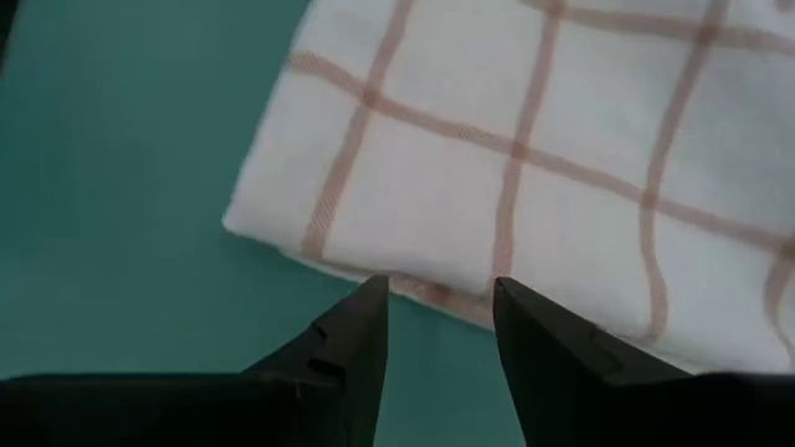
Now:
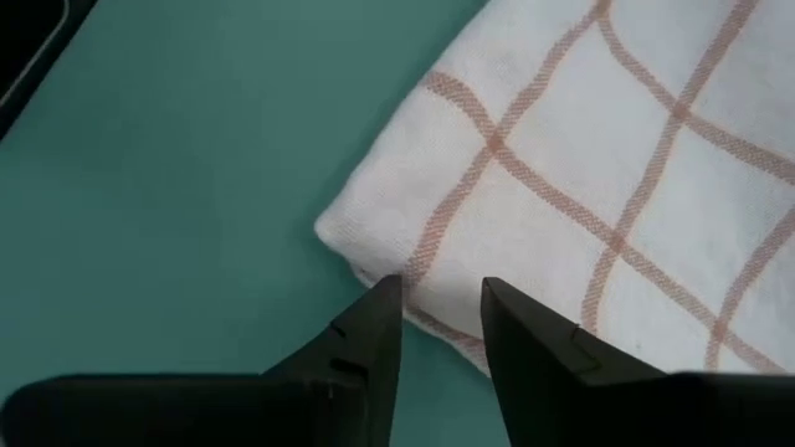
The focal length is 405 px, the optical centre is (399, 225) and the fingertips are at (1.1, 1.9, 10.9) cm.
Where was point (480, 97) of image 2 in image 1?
[339, 63]
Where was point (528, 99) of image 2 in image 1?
[390, 47]
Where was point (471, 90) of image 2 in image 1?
[328, 59]
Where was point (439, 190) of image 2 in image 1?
[326, 156]
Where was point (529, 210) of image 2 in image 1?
[423, 147]
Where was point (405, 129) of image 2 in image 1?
[280, 113]
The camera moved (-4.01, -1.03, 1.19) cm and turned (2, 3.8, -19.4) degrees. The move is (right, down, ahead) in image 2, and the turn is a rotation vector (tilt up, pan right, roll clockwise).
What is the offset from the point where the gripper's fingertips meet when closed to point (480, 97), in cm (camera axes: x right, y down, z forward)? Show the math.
Match in image 1: (339, 63)
Lens distortion: small
Without the rotation = (339, 63) rotated by (-2, -3.8, 19.4) degrees = (368, 63)
Parallax in x = 368 − 480 = -112 px
Pixels from centre = 368 − 399 = -31 px
Depth = (focal length × move right − pixels from centre × move ahead) / parallax = (405 × (-4.01) − (-31) × 1.19) / (-112) = (-1624.05 − (-36.89)) / (-112) = -1587.16 / (-112) = 14.2 cm
Right of the camera = (x − centre x) × depth / focal length = (480 − 399) × 14.2 / 405 = 2.8 cm
Down from the camera = (y − centre y) × depth / focal length = (97 − 225) × 14.2 / 405 = -4.5 cm
Offset = (right, down, depth) − fingertips = (2.8, -4.5, 14.2) − (1.1, 1.9, 10.9) = (1.7, -6.4, 3.3) cm
Between the fingers? no
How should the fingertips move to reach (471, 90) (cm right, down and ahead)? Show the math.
Match in image 1: (328, 59)
Lens distortion: small
Without the rotation = (328, 59) rotated by (-2, -3.8, 19.4) degrees = (359, 55)
Parallax in x = 359 − 471 = -112 px
Pixels from centre = 359 − 399 = -40 px
Depth = (focal length × move right − pixels from centre × move ahead) / parallax = (405 × (-4.01) − (-40) × 1.19) / (-112) = (-1624.05 − (-47.6)) / (-112) = -1576.45 / (-112) = 14.1 cm
Right of the camera = (x − centre x) × depth / focal length = (471 − 399) × 14.1 / 405 = 2.5 cm
Down from the camera = (y − centre y) × depth / focal length = (90 − 225) × 14.1 / 405 = -4.7 cm
Offset = (right, down, depth) − fingertips = (2.5, -4.7, 14.1) − (1.1, 1.9, 10.9) = (1.4, -6.6, 3.2) cm
Between the fingers? no
